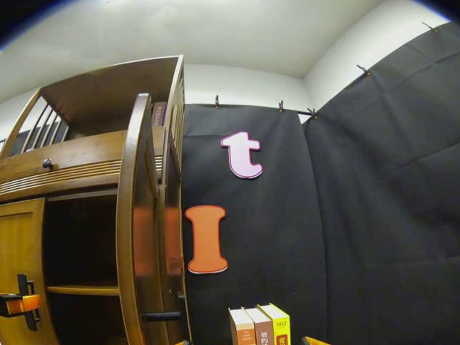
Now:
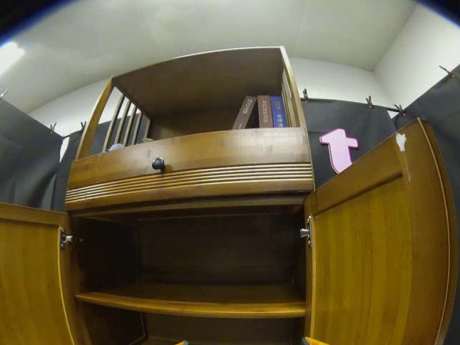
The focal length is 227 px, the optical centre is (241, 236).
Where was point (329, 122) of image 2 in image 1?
[234, 126]
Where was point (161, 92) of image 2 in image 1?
[78, 100]
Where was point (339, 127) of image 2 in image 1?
[242, 131]
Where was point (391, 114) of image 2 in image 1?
[303, 117]
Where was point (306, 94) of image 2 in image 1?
[217, 100]
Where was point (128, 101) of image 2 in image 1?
[50, 109]
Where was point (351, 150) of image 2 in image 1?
[252, 151]
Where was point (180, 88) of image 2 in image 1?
[93, 96]
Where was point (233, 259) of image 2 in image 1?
hidden
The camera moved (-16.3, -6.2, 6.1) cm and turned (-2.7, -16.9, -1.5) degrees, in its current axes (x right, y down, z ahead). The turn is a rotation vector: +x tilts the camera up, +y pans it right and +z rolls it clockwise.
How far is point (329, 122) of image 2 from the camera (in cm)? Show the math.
Same point in image 1: (234, 126)
Lens distortion: too large to triangulate
Depth by eye: about 100.9 cm
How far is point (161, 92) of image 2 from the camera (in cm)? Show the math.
Same point in image 1: (78, 100)
Lens distortion: too large to triangulate
Depth by eye: about 71.2 cm
